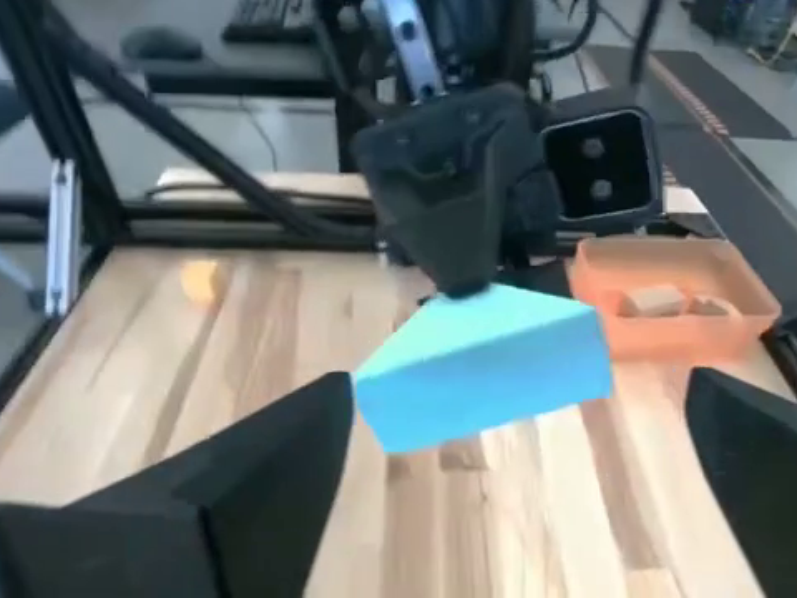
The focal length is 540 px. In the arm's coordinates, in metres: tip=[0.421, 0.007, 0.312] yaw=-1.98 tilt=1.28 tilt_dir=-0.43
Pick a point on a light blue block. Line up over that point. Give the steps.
Light blue block: at (493, 357)
Where the gripper would land: below the picture
Gap right in the picture ~ -0.004 m
Gap up in the picture ~ 0.010 m
Picture right, in the arm's axes = (cos(yaw), sin(yaw)) = (cos(-1.98), sin(-1.98)) = (-0.398, -0.917)
Picture up, in the arm's axes = (-sin(yaw), cos(yaw)) = (0.917, -0.398)
Move = gap right * picture right + gap up * picture up = -0.004 * (-0.398, -0.917) + 0.010 * (0.917, -0.398) = (0.011, 0.000) m
New position = tip + move = (0.421, 0.007) + (0.011, 0.000) = (0.432, 0.007) m
Length of the move = sqrt(0.011**2 + 0.000**2) = 0.011 m
Lined up already (within 0.02 m)? 0.011 < 0.02, so yes
